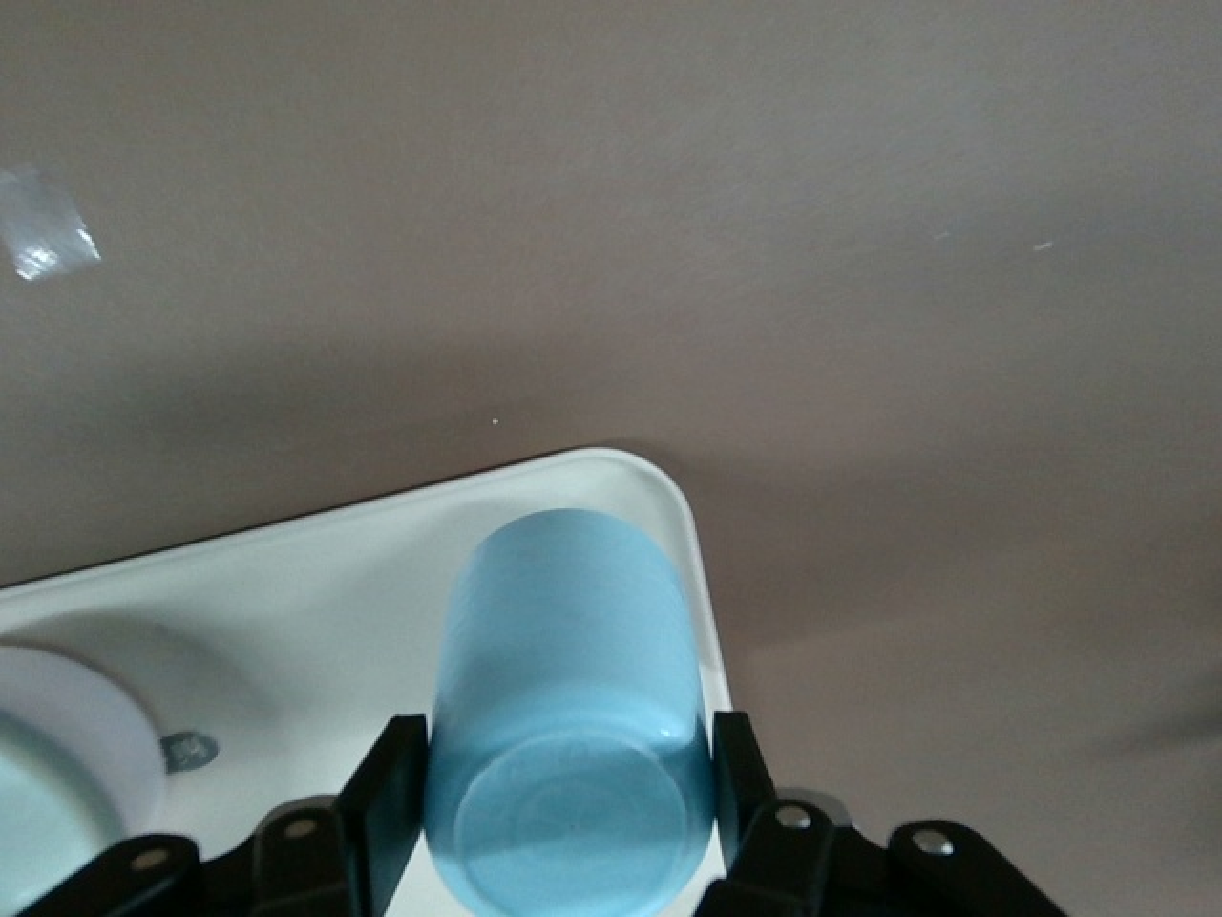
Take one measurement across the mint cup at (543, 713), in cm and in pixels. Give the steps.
True span ≈ 5.4 cm
Endpoints: (434, 713), (703, 713)
Span in the image = 703 - 434 = 269 px
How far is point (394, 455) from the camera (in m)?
0.26
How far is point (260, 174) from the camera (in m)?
0.23
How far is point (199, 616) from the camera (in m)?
0.26
